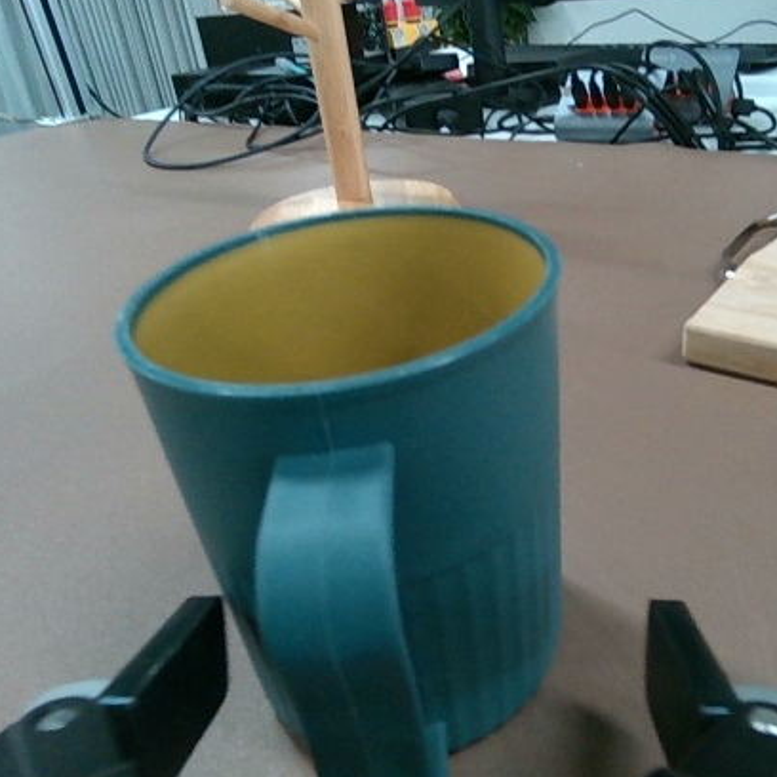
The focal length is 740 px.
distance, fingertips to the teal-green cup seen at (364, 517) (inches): 3.0
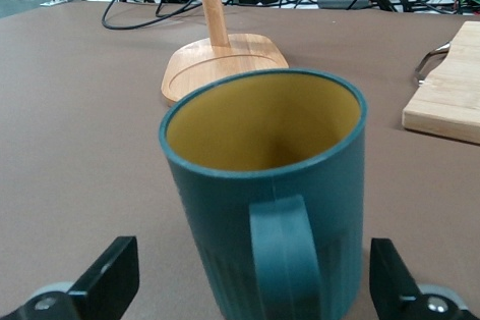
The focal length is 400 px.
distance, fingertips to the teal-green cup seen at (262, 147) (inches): 2.4
